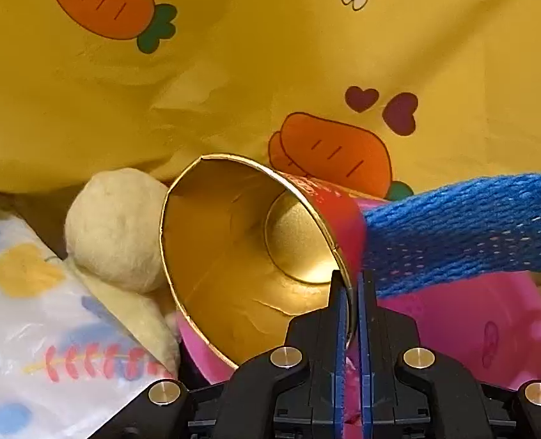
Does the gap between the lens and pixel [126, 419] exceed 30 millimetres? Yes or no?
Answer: yes
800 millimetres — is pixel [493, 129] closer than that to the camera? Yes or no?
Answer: yes
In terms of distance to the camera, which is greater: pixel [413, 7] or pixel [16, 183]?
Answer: pixel [16, 183]
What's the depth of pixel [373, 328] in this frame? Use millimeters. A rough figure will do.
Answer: 92
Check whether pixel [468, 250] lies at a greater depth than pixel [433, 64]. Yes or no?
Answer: no
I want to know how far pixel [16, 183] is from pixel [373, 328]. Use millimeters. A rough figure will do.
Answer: 425
